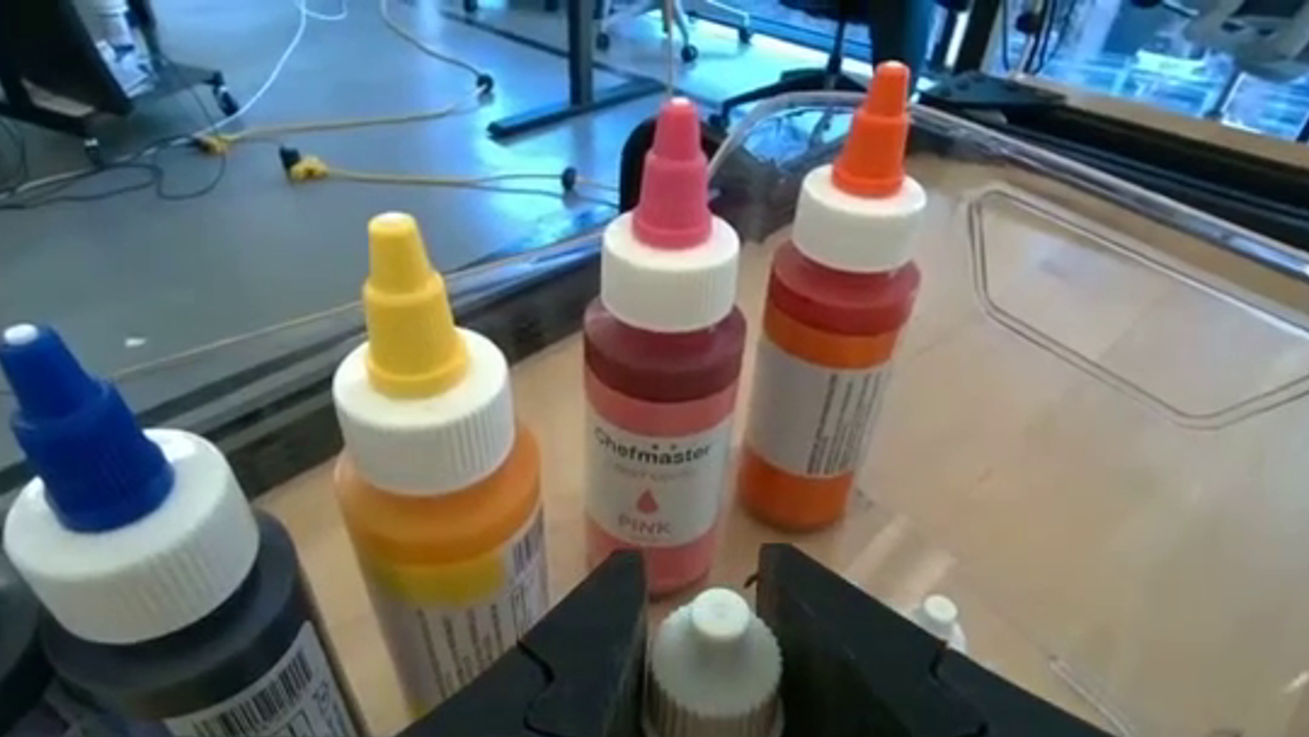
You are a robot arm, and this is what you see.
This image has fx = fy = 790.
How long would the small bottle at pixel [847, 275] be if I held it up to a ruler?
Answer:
12.4 centimetres.
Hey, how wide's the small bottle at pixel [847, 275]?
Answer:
3.3 centimetres.
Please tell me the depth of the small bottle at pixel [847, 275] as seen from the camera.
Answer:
17.7 centimetres.
